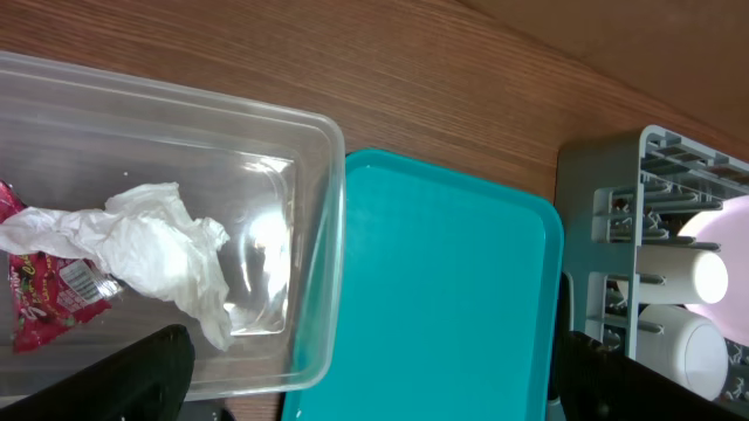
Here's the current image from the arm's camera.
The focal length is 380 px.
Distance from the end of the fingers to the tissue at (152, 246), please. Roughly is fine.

roughly 226 mm

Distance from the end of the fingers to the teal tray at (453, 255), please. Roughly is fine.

roughly 334 mm

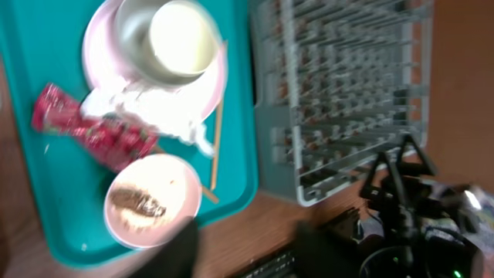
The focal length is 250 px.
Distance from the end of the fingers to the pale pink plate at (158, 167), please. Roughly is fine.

roughly 281 mm

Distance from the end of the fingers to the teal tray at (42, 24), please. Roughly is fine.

roughly 328 mm

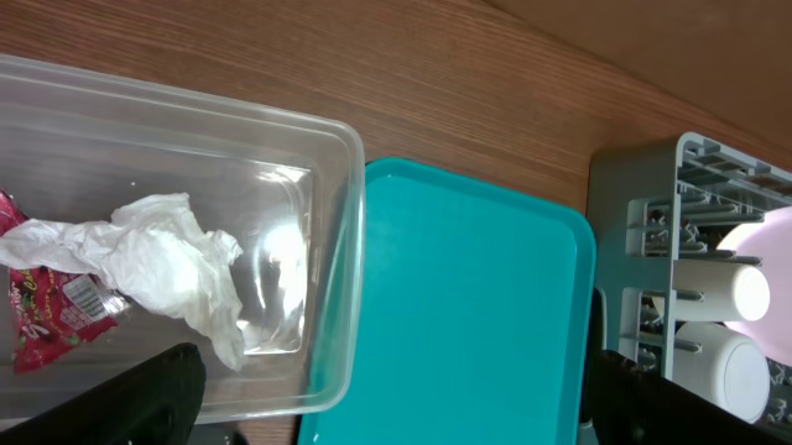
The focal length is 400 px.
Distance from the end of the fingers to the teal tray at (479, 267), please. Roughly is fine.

roughly 334 mm

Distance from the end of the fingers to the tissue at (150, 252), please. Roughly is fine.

roughly 227 mm

